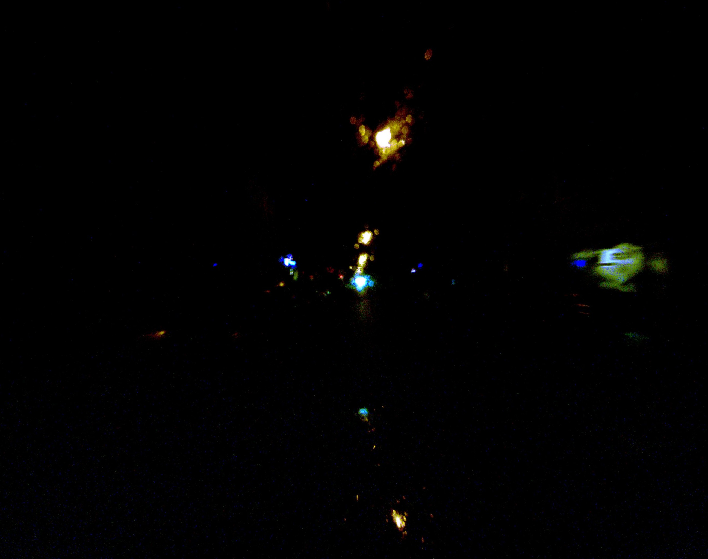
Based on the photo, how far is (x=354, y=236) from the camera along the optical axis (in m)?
43.5

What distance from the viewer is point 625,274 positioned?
28.5 feet

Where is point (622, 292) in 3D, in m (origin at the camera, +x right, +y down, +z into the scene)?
(9.43, 0.35, 8.77)

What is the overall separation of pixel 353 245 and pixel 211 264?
33281mm

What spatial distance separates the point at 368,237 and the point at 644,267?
3303 cm

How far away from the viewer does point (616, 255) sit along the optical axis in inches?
427

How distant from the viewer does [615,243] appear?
890 cm

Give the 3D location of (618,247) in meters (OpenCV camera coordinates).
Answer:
(9.53, -1.23, 8.99)

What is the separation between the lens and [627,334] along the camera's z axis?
431cm

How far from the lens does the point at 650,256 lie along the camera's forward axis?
27.5 feet

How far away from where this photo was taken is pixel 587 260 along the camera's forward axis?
10.2 meters

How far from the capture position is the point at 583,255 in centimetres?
1087

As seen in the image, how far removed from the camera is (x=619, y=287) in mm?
8889

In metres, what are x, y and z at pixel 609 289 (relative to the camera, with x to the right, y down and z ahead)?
(9.60, 0.29, 9.40)
